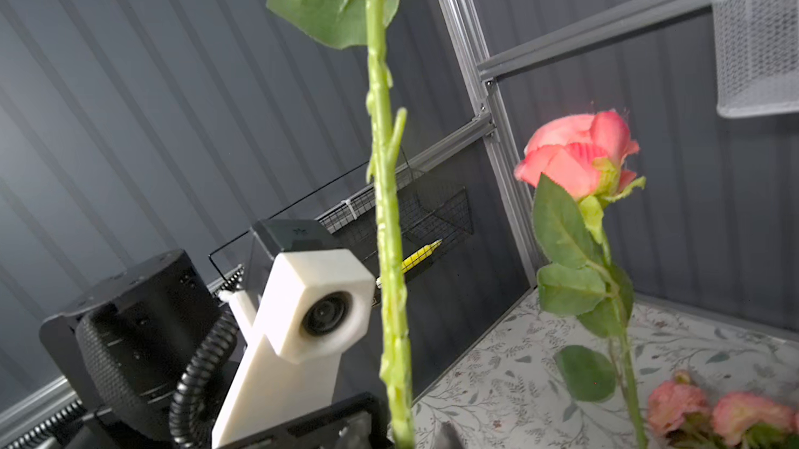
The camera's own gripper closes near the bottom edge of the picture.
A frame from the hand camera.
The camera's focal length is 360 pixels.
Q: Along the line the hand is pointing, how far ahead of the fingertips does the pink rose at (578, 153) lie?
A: 6.9 inches.
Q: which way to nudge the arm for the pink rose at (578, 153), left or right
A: Right.
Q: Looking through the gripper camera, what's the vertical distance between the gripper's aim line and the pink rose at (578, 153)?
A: Up: 1.1 inches.
